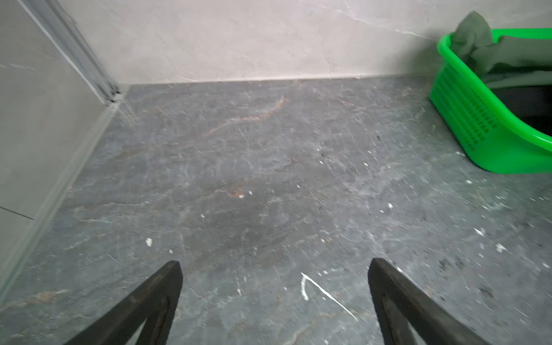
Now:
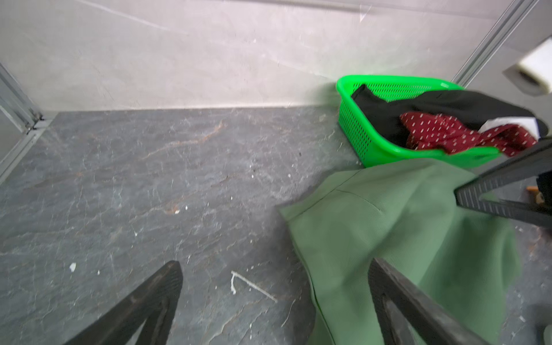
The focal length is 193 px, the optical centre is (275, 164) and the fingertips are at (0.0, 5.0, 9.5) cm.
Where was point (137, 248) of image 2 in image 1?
[204, 231]
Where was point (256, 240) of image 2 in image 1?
[328, 239]
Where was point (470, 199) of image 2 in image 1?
out of view
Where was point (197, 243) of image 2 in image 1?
[263, 233]
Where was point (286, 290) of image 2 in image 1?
[368, 308]
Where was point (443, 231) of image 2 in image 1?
out of view
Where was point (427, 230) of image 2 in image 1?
out of view
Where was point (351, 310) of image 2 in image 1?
out of view
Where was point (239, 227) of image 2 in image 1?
[308, 221]
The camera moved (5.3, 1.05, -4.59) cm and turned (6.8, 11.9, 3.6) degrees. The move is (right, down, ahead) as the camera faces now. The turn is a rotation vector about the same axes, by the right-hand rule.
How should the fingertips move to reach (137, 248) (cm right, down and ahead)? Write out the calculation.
Same point in image 1: (204, 231)
Lens distortion: small
Corrected for the turn = (204, 231) rotated by (-6.8, -11.9, -3.6) degrees = (154, 274)
Parallax in y = 274 - 248 = 26 px
Pixels from centre = 274 - 164 = 110 px
Depth = (focal length * move down - pixels from centre * move ahead) / parallax = (193 * 1.05 - 110 * (-4.59)) / 26 = (202.65 - (-504.9)) / 26 = 707.55 / 26 = 27.2 cm
Right of the camera ~ -19.5 cm
Down from the camera ~ 11.1 cm
Offset = (right, down, depth) - fingertips = (-19.5, 11.1, 27.2) - (0.0, 5.0, 9.5) = (-19.5, 6.1, 17.7) cm
Between the fingers? no
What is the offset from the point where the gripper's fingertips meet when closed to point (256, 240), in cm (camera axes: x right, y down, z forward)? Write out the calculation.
Same point in image 1: (328, 239)
Lens distortion: small
Corrected for the turn = (328, 239) rotated by (-6.8, -11.9, -3.6) degrees = (294, 261)
Parallax in x = 294 - 256 = 38 px
Pixels from centre = 294 - 275 = 19 px
Depth = (focal length * move right - pixels from centre * move ahead) / parallax = (193 * 5.3 - 19 * (-4.59)) / 38 = (1022.9 - (-87.21)) / 38 = 1110.11 / 38 = 29.2 cm
Right of the camera ~ -3.0 cm
Down from the camera ~ 10.7 cm
Offset = (right, down, depth) - fingertips = (-3.0, 10.7, 29.2) - (0.0, 5.0, 9.5) = (-3.0, 5.7, 19.7) cm
Between the fingers? no
